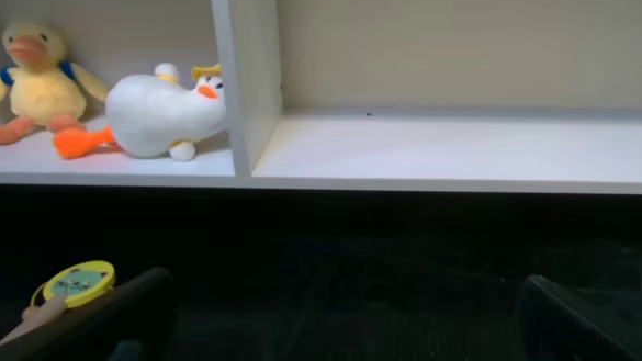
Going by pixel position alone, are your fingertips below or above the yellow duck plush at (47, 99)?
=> below
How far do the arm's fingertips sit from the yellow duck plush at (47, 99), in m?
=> 0.41 meters
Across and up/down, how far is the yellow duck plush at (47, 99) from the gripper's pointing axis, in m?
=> 0.31 meters left; 0.04 meters down
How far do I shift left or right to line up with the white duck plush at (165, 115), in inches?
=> 6 inches left
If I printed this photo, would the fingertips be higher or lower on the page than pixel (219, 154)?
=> lower
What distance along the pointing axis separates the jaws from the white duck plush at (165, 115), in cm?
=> 21 centimeters
